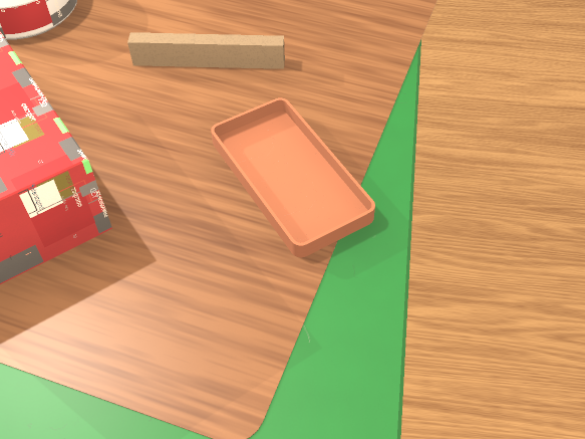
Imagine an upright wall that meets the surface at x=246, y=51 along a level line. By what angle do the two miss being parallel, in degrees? about 0 deg
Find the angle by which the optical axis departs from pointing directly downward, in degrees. about 37 deg
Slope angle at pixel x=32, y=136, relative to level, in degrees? about 0 deg
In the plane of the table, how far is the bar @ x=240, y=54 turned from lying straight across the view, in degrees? about 3 deg
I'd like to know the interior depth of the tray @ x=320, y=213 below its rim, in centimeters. about 1.0 centimetres
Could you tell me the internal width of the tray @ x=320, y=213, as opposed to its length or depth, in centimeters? about 5.2 centimetres
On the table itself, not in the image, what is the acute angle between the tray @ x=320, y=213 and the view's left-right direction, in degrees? about 59 deg
